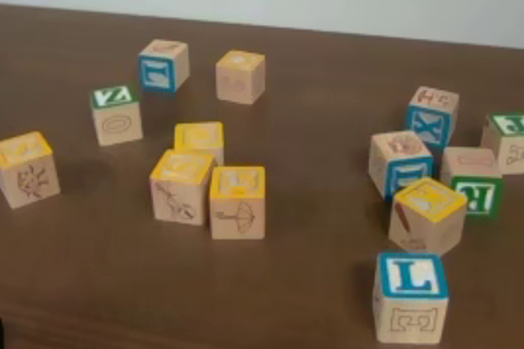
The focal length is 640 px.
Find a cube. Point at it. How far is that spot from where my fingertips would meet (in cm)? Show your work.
Where the fingertips would meet: at (295, 331), depth ≈ 9.5 cm
Cube: at (24, 167), depth ≈ 38.1 cm
Forward = object depth - fingertip depth = 38.1 - 9.5 = 28.6 cm
Right of the fingertips ≈ -16.3 cm
Down from the fingertips ≈ 0.7 cm
Distance = √(forward² + right² + down²) = √(28.6² + (-16.3)² + 0.7²) = 32.9 cm
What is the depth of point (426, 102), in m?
0.451
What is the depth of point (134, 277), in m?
0.341
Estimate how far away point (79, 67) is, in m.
0.558
